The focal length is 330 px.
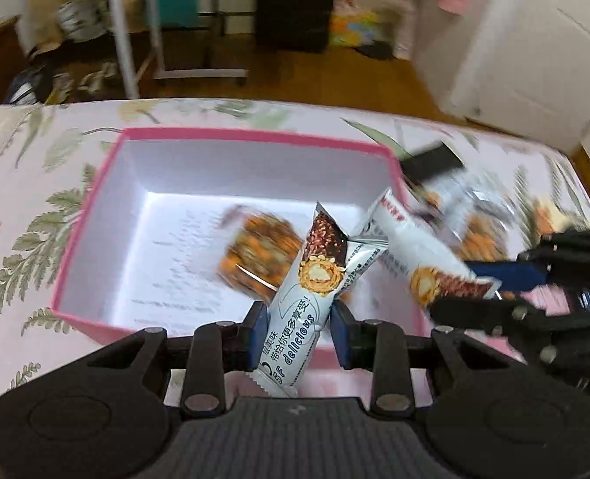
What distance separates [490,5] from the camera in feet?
2.686

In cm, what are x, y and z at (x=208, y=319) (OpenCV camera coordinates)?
(-8.6, 8.0, 31.3)

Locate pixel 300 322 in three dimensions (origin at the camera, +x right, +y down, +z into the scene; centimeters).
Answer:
(0.2, 3.8, 14.6)

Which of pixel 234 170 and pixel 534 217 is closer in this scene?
pixel 234 170

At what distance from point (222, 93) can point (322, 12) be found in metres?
0.624

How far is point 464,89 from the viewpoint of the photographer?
3.861 ft

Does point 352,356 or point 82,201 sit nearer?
point 352,356

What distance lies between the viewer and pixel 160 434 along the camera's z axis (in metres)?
0.049

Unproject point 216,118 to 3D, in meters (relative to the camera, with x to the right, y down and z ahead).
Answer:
(-0.120, -0.184, 0.465)

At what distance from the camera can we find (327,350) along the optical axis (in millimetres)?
213

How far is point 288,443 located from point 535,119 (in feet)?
5.963

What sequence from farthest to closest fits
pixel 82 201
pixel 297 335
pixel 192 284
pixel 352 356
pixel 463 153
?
1. pixel 463 153
2. pixel 82 201
3. pixel 192 284
4. pixel 297 335
5. pixel 352 356

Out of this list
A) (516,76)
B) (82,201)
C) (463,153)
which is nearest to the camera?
(82,201)

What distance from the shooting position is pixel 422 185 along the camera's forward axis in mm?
428

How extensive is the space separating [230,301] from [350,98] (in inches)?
46.52

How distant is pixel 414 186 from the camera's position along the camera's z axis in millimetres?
426

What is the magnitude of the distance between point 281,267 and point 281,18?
137.9cm

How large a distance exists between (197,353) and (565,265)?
0.644ft

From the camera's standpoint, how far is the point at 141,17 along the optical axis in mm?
1021

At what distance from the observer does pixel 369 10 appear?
1.386m

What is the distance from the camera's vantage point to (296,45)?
137.5cm

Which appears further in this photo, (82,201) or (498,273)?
(82,201)

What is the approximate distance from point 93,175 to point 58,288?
0.796ft
